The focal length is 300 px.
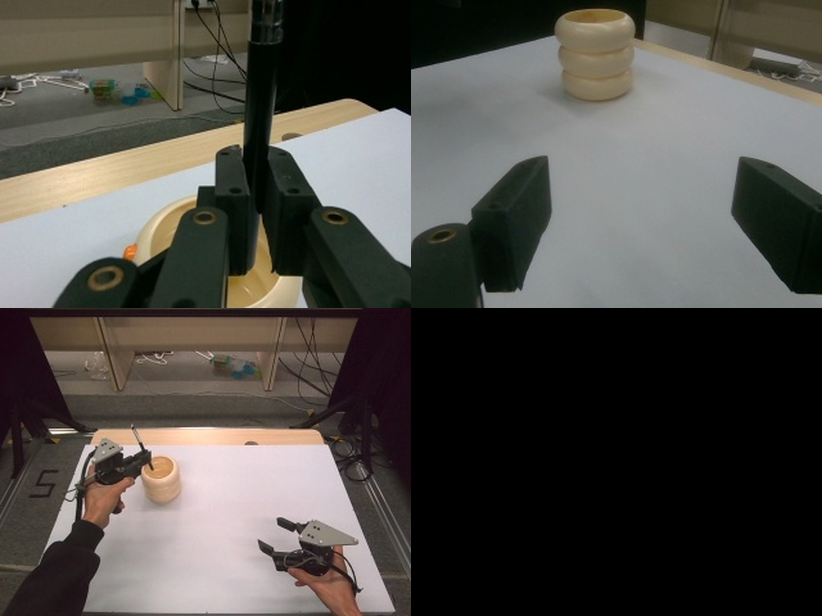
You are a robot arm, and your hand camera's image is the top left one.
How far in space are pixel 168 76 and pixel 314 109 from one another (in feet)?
4.642

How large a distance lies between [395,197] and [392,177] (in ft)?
0.138

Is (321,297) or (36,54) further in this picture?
(36,54)

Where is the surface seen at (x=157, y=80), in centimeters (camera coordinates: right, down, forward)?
(-32.6, -50.6, 207.2)

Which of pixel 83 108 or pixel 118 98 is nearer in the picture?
pixel 83 108

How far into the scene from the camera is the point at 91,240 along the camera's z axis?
295 mm

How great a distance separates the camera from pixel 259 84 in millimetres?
83

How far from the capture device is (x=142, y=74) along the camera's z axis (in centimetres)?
235.2

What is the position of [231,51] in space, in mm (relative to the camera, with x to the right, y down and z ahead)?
(161, -625, 1803)

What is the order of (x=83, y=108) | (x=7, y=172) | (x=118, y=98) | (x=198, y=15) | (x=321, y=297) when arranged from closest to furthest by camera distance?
(x=321, y=297) < (x=7, y=172) < (x=198, y=15) < (x=83, y=108) < (x=118, y=98)

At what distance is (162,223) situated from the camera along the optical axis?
0.194 meters

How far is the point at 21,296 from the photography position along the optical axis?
0.250 meters

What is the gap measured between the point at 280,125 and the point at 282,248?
18.28 inches

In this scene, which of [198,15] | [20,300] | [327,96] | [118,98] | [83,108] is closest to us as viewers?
[20,300]

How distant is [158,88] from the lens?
207.4cm

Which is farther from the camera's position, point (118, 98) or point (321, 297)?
point (118, 98)

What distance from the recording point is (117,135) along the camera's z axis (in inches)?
65.68

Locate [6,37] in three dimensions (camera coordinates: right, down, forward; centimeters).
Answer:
(-85.5, -50.1, 133.2)

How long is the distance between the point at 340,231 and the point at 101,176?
37.4cm

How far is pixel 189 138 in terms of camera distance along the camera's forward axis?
0.484 metres

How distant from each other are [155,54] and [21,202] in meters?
1.439

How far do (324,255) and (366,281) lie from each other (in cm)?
1.2

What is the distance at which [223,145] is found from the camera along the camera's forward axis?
0.473m
